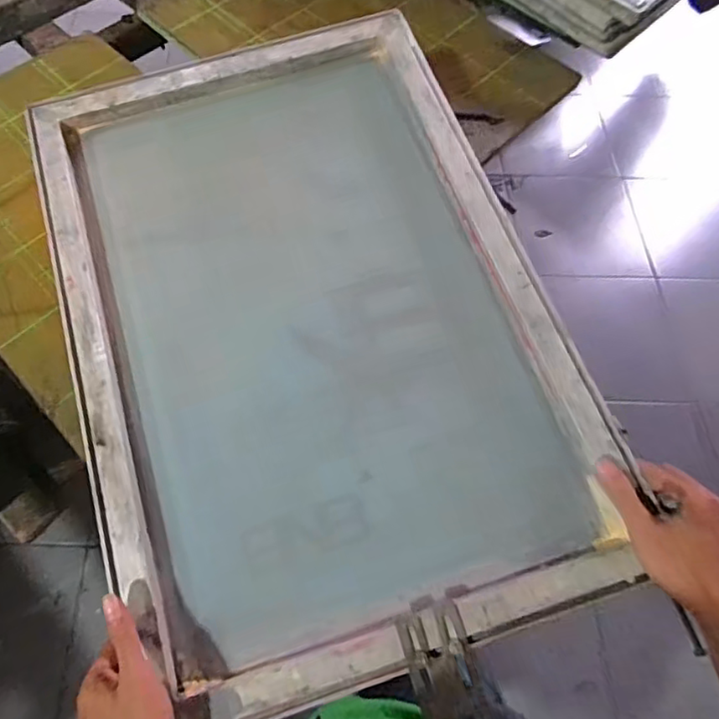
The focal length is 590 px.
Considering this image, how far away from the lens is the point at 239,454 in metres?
0.58

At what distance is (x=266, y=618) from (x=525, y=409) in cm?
31.2

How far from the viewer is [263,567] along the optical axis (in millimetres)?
546

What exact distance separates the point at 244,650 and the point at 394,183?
48.6cm

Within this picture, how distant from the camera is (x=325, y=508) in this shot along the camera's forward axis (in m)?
0.57

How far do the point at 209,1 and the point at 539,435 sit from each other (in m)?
0.86

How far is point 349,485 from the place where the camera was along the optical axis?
583 mm

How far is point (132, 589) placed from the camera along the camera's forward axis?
490mm

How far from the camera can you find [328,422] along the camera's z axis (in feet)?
1.96

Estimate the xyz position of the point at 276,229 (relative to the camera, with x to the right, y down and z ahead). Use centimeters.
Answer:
(-9.4, -14.7, 65.1)

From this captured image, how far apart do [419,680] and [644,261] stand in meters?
1.89

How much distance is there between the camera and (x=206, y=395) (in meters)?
0.59

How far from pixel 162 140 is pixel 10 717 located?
1.41 meters

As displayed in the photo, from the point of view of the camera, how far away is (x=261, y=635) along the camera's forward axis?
51.9 centimetres

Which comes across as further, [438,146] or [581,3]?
[581,3]

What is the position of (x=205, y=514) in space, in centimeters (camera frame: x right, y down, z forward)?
(-14.5, 14.3, 55.0)

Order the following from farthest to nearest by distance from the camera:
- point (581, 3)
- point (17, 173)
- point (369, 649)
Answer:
point (581, 3) > point (17, 173) > point (369, 649)

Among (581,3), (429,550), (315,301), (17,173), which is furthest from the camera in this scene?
(581,3)

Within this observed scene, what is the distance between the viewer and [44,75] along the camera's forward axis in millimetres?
819

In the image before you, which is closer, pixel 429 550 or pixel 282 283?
pixel 429 550

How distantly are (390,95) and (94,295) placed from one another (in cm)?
41.5

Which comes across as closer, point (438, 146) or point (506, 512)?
point (506, 512)

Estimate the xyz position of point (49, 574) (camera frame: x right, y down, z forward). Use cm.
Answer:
(-78.9, 54.4, 145.6)
